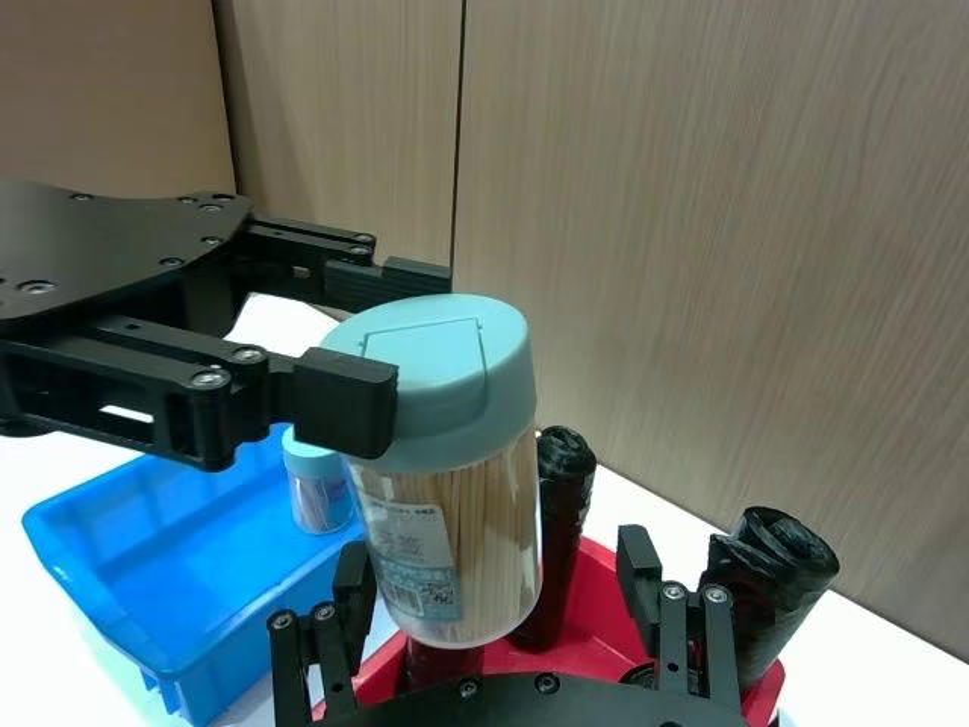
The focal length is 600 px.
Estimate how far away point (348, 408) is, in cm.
11.3
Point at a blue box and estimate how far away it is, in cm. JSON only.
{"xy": [176, 556], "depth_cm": 44.5}
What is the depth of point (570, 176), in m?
0.501
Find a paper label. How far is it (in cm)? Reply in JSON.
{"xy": [418, 579], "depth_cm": 14.4}
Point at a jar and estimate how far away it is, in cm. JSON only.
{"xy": [448, 499], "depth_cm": 13.1}
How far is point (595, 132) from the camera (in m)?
0.473
